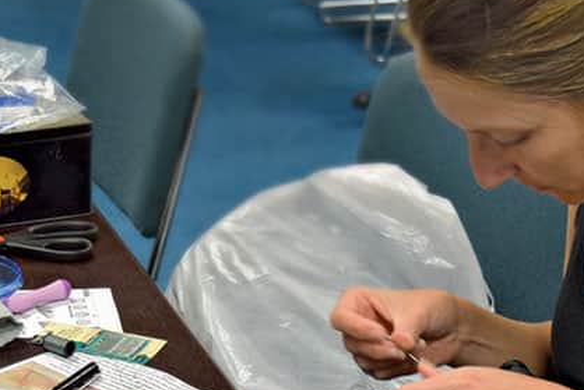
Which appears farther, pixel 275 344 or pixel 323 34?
pixel 323 34

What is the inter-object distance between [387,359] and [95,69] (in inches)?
42.8

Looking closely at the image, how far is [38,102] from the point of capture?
1.80 meters

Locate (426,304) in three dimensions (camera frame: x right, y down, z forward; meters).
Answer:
(0.14, 0.11, 1.57)

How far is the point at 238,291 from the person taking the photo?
2047 mm

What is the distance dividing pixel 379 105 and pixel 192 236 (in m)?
1.47

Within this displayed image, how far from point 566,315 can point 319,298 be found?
639mm

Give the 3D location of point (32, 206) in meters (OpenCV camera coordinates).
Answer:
(-0.30, 0.01, 1.75)

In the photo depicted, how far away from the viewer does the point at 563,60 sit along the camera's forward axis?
4.03ft

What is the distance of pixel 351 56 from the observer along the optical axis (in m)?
5.03

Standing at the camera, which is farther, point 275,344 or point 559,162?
point 275,344

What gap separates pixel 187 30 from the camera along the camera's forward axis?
220cm

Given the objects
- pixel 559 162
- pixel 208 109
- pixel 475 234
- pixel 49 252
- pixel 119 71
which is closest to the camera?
pixel 559 162

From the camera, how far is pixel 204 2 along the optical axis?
561 cm

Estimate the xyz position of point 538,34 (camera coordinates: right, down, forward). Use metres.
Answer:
(0.20, -0.13, 1.23)

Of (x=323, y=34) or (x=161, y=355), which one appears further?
(x=323, y=34)

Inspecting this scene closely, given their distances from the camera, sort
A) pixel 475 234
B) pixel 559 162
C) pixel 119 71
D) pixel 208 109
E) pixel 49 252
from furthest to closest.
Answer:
pixel 208 109, pixel 119 71, pixel 475 234, pixel 49 252, pixel 559 162

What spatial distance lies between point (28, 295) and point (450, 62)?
20.1 inches

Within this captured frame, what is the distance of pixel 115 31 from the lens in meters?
2.43

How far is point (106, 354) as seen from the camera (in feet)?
4.71

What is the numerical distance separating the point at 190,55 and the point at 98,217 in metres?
0.46

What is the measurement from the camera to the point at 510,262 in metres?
1.94

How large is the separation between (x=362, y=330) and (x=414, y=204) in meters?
0.53
